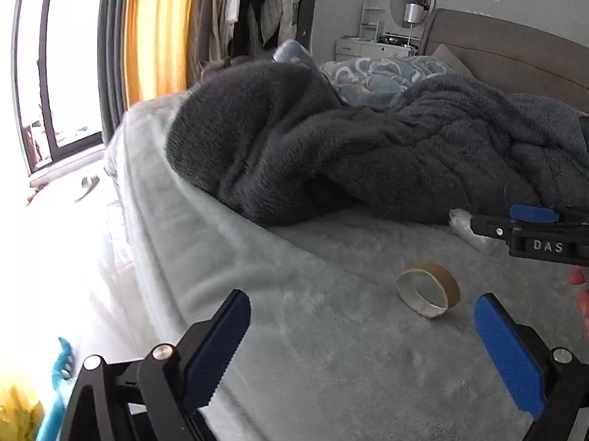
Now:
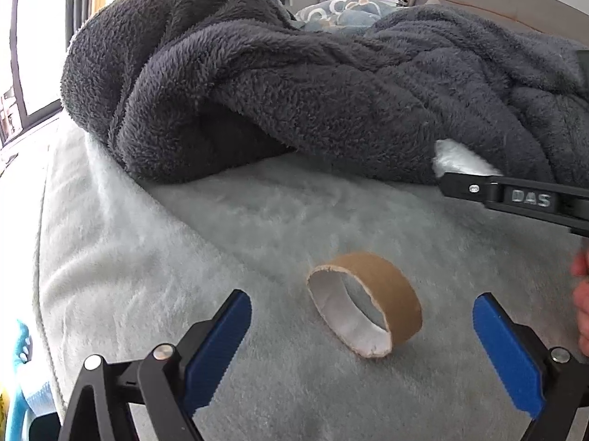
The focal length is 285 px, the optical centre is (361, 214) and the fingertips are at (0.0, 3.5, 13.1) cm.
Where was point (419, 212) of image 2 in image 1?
[450, 242]
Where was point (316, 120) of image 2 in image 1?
[387, 187]
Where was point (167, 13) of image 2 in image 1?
[268, 99]
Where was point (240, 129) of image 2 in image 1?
[329, 189]
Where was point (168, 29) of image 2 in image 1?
[272, 113]
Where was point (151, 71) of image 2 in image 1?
[278, 150]
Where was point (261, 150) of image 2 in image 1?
[340, 203]
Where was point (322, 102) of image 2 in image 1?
[391, 175]
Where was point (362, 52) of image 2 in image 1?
[405, 131]
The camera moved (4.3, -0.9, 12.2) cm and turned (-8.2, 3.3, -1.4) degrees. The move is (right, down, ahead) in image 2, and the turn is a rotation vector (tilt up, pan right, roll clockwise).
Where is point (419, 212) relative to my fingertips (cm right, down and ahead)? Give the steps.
Same point in image 1: (450, 242)
Lens distortion: too large to triangulate
Depth ≈ 22.8 cm
Right of the camera = (x − centre x) × depth ÷ focal length = (419 − 361) × 22.8 ÷ 285 = 4.6 cm
Down from the camera = (y − centre y) × depth ÷ focal length = (212 − 214) × 22.8 ÷ 285 = -0.2 cm
Offset = (right, down, depth) − fingertips = (4.6, -0.2, 22.8) − (0.0, 3.5, 13.1) = (4.6, -3.7, 9.7) cm
Between the fingers? no
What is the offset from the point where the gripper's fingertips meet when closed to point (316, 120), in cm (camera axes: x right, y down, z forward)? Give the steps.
Same point in image 1: (387, 187)
Lens distortion: small
Without the rotation = (387, 187) rotated by (8.2, -3.3, 1.4) degrees = (372, 146)
Parallax in x = 372 − 316 = 56 px
Pixels from centre = 372 − 361 = 11 px
Depth = (focal length × move right − pixels from centre × move ahead) ÷ parallax = (285 × 4.3 − 11 × 12.2) ÷ 56 = (1225.5 − 134.2) ÷ 56 = 1091.3 ÷ 56 = 19.5 cm
Right of the camera ≈ -3.2 cm
Down from the camera ≈ -6.8 cm
Offset = (right, down, depth) − fingertips = (-3.2, -6.8, 19.5) − (0.0, 3.5, 13.1) = (-3.2, -10.3, 6.4) cm
Between the fingers? no
